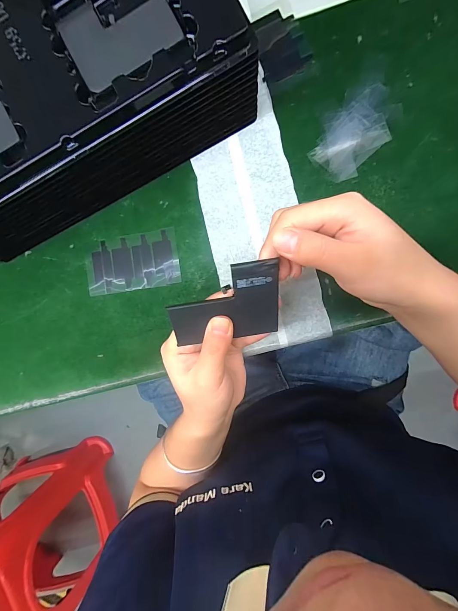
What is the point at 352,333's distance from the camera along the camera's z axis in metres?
0.483

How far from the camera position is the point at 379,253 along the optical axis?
0.158m

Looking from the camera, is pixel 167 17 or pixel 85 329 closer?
pixel 167 17

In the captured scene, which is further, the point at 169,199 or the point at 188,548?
the point at 169,199

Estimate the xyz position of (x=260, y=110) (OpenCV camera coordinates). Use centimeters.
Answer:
(3.0, -18.7, 27.0)

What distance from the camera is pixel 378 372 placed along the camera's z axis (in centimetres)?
46.6

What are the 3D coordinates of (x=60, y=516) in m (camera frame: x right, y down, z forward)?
(-0.627, 0.787, 1.044)

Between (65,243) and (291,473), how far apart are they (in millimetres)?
316

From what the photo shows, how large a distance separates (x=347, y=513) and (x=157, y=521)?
0.166m

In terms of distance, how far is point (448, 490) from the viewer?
20.7 cm

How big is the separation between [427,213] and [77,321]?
0.353m

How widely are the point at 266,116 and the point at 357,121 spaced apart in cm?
8.5

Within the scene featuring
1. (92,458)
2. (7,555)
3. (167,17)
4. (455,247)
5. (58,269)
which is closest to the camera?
(167,17)

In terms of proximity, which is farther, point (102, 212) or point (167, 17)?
point (102, 212)

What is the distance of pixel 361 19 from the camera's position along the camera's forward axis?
0.854ft

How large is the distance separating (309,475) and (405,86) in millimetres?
369

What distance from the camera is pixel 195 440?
0.821 feet

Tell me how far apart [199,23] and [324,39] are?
149 mm

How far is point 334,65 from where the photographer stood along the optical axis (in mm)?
262

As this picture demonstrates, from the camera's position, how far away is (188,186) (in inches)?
10.85

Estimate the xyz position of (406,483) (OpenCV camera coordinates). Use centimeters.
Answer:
(14.2, 14.3, 22.5)

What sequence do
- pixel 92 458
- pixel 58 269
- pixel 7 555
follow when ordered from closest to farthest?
pixel 58 269 < pixel 7 555 < pixel 92 458

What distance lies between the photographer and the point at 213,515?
0.757 ft
